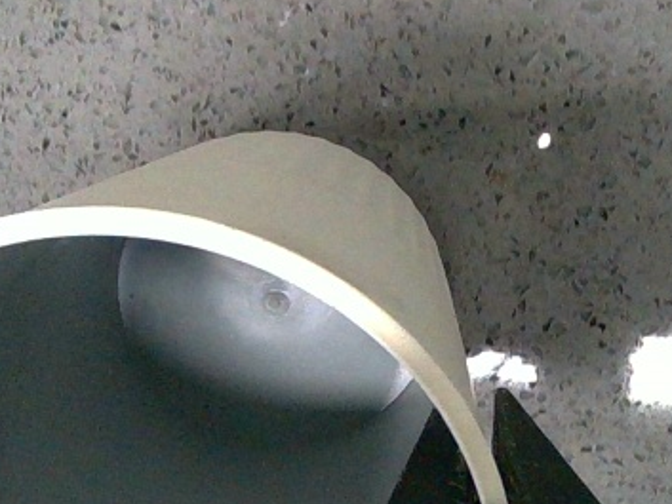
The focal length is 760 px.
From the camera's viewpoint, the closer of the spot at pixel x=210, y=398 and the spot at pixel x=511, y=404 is the spot at pixel x=511, y=404.
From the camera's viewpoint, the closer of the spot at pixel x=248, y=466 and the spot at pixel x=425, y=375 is the spot at pixel x=425, y=375.
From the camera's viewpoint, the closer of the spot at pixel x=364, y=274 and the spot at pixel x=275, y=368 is the spot at pixel x=364, y=274.
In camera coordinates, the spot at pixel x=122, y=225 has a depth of 7.3 cm.
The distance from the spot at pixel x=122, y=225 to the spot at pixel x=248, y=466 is 9.9 cm.
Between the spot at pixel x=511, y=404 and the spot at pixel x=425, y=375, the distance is 2.2 cm.
